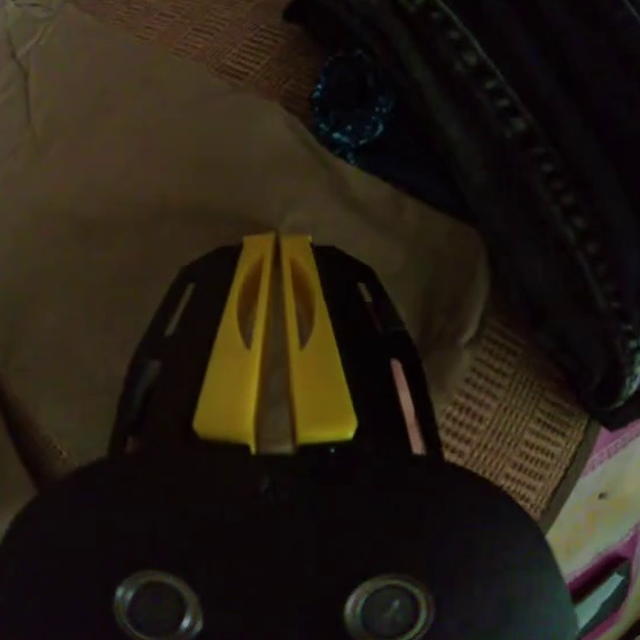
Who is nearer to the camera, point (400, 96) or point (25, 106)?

point (400, 96)

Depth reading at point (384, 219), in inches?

7.8

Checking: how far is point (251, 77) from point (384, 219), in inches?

6.5

